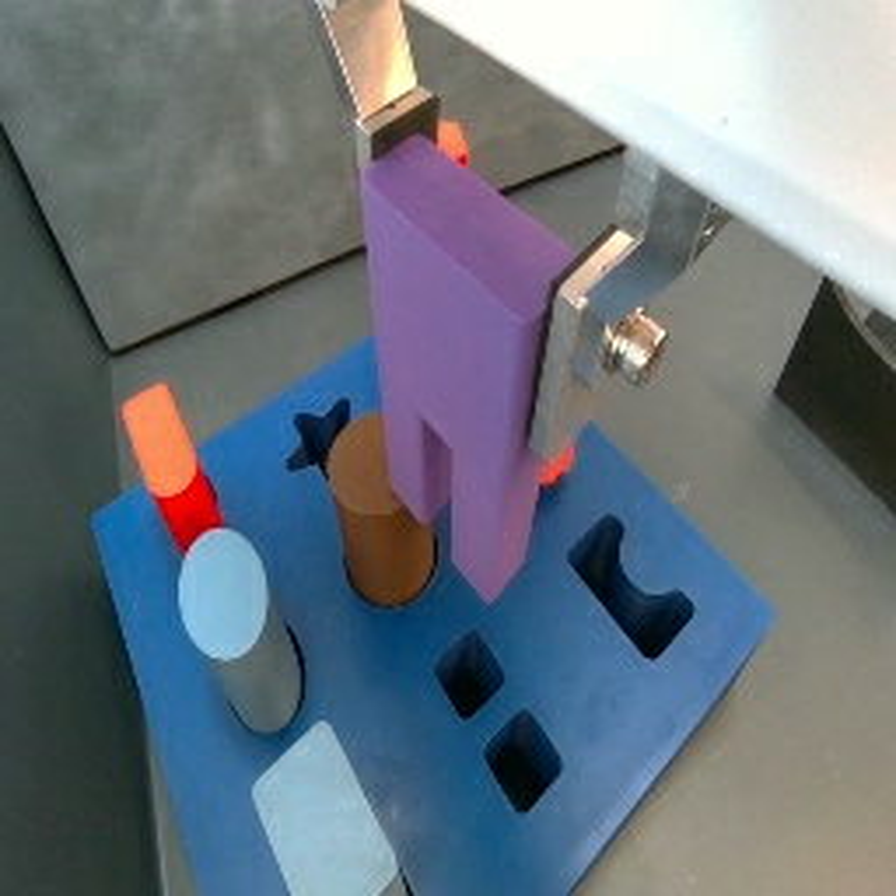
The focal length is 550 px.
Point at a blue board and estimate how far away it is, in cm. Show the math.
Location: (498, 747)
Opposite edges: (177, 802), (656, 492)
Size in the image = √((656 − 177)² + (802 − 492)²) = 571 px
Actual size ≈ 22.8 cm
Depth = focal length × actual size ÷ size in the image = 550 × 22.8 ÷ 571 = 22.0 cm
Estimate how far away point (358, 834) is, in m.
0.149
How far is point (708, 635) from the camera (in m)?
0.228
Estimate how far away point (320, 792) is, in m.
0.155
